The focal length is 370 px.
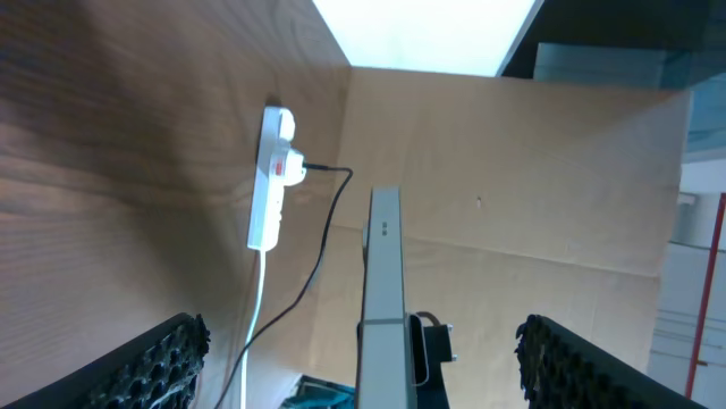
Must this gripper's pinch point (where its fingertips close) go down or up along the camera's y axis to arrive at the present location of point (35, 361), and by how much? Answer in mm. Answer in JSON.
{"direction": "down", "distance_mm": 73}

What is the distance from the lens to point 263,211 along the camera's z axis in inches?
20.61

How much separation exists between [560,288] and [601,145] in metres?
0.331

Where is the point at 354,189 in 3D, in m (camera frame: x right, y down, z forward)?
(-0.029, -0.040, 0.933)

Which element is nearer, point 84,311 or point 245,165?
point 84,311

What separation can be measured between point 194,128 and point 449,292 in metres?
0.693

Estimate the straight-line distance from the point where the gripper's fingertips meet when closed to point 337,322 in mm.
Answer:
880

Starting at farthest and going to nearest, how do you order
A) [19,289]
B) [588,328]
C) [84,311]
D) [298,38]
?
[588,328] → [298,38] → [84,311] → [19,289]

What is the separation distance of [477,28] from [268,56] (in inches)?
15.28

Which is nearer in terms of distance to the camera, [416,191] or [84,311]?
[84,311]

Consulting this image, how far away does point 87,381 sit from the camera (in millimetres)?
61

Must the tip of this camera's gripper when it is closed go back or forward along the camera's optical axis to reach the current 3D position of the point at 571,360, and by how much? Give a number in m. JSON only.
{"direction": "back", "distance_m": 0.019}

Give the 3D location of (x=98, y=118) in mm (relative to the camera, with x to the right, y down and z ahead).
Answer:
(-197, -63, 268)

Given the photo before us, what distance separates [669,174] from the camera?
0.785 metres

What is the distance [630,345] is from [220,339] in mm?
845

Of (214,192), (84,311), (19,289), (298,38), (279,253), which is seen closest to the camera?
(19,289)

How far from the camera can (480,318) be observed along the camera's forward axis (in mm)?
869

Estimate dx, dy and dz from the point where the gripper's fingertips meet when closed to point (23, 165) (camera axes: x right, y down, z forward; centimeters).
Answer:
(-20.9, -5.8, 12.8)

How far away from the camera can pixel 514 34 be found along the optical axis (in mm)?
666

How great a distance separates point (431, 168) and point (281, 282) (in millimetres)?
444

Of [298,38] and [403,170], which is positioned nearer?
[298,38]

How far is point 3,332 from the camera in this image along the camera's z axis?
0.227 metres

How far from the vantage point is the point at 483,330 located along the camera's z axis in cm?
86.7

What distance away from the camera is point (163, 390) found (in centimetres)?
8.1

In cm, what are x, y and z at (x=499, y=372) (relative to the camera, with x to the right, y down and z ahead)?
(31.3, 39.1, 85.8)

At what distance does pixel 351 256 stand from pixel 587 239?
54.9 cm

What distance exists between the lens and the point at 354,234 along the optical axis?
93.9cm
